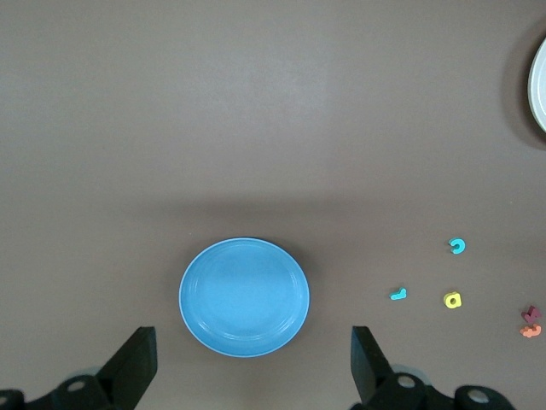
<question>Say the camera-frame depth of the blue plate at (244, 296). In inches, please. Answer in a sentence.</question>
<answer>Along the camera's viewing axis, the blue plate at (244, 296) is 20.5 in out.</answer>
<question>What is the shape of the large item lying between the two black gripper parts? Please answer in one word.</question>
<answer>Round</answer>
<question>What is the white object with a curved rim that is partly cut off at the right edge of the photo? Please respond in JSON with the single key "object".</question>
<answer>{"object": "plate"}</answer>
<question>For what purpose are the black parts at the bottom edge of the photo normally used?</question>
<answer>Gripping objects</answer>
